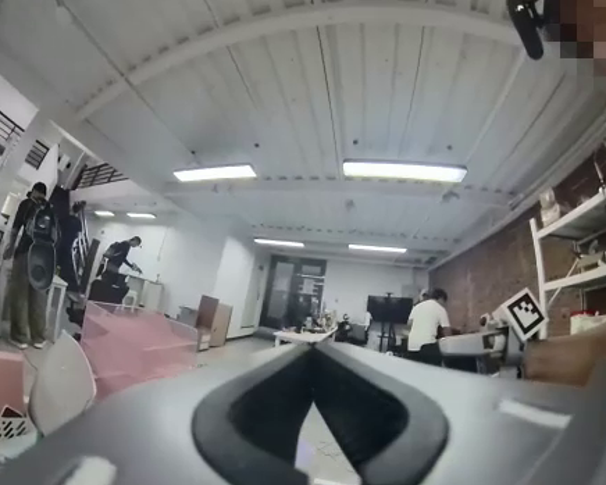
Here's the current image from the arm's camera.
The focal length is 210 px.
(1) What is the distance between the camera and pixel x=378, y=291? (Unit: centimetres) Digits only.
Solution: 487.6
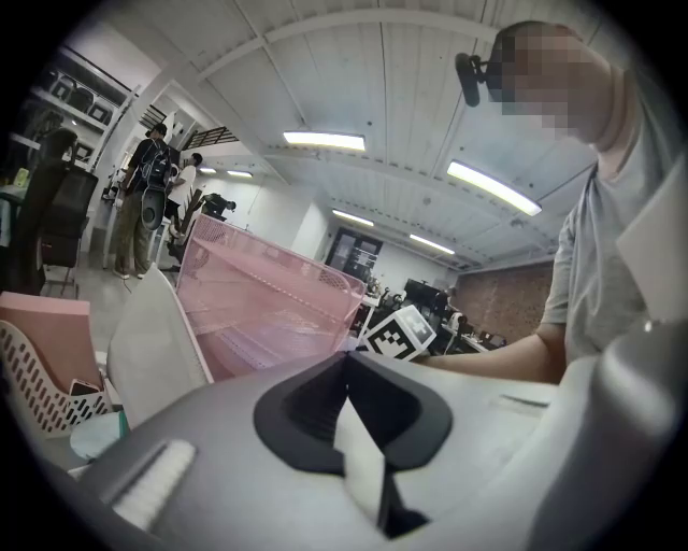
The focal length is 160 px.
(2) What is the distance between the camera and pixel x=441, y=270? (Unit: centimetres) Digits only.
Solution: 460.2
